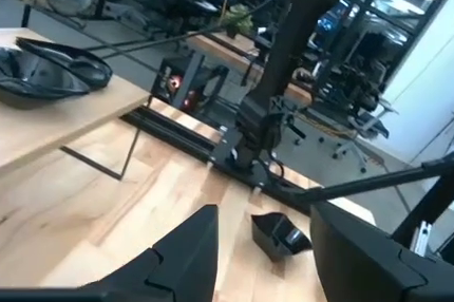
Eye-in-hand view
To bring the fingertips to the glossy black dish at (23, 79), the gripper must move 19.7 cm to the left, 2.2 cm up and 20.9 cm forward.
